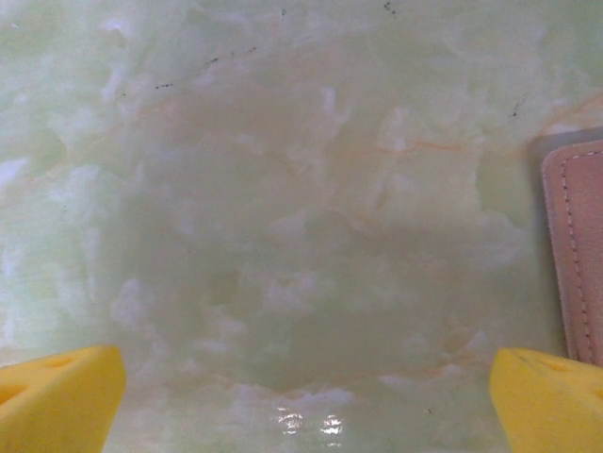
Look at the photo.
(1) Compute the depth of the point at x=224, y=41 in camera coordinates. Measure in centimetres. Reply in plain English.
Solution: I'd estimate 10.7 centimeters.
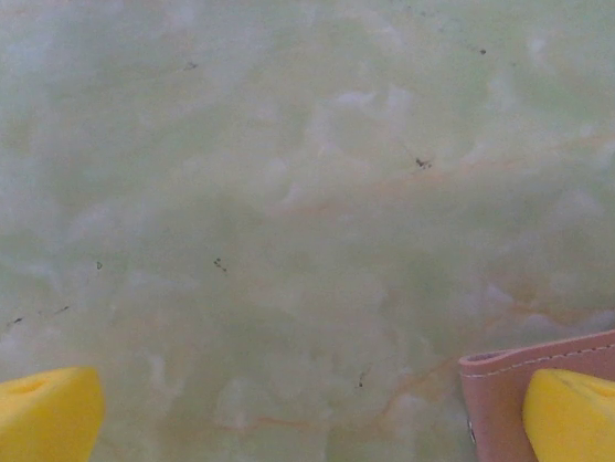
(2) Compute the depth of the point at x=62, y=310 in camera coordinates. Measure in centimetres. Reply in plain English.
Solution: I'd estimate 10.3 centimeters.
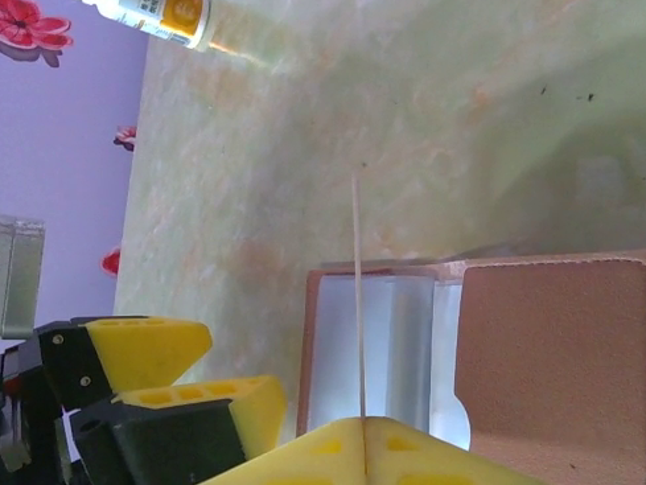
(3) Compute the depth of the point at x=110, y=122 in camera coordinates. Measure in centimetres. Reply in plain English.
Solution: I'd estimate 72.2 centimeters.
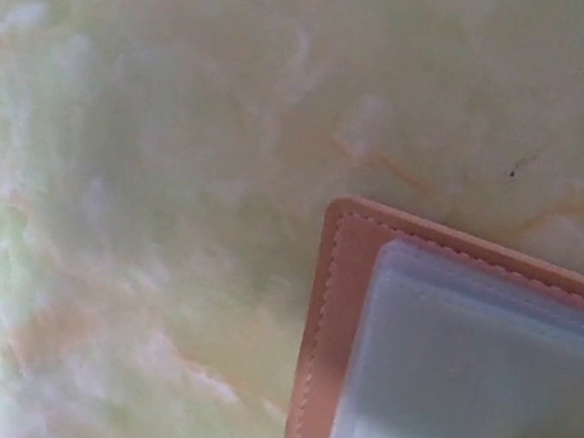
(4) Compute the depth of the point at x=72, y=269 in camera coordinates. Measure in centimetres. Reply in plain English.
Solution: I'd estimate 18.5 centimeters.
